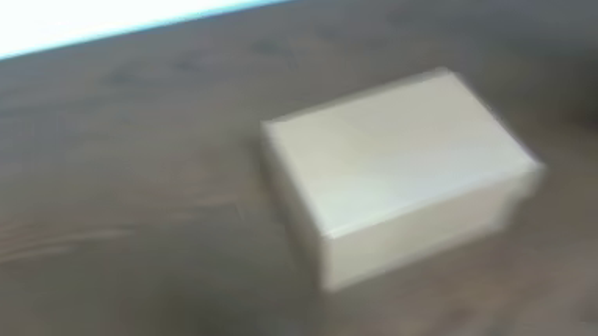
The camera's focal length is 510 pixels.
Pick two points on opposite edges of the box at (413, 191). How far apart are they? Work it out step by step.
Real size: about 16.6 cm
Opposite edges: (376, 90), (435, 251)
Size in the image = sqrt((435 - 376)^2 + (251 - 90)^2) = 171 px
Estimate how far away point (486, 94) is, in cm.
61.6
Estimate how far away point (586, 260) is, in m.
0.481
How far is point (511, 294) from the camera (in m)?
0.464
